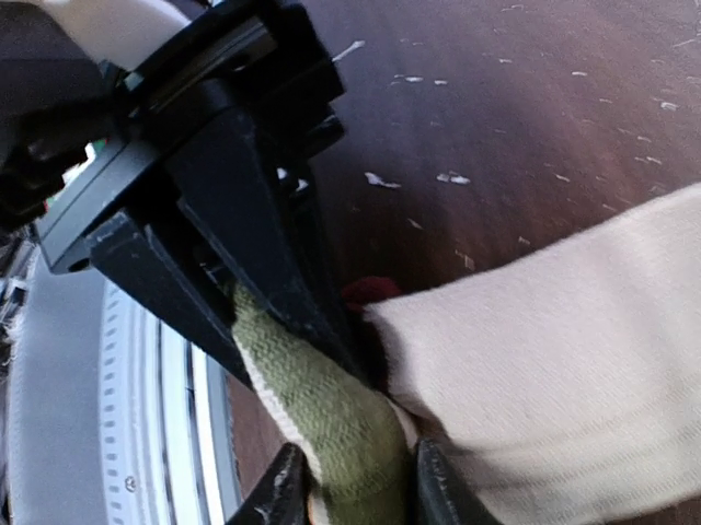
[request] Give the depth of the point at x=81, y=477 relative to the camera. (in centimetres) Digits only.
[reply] 19.7
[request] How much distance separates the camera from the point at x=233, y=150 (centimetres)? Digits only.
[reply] 7.4
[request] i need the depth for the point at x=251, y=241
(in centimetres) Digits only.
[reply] 8.0
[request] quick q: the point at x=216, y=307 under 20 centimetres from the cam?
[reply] Yes
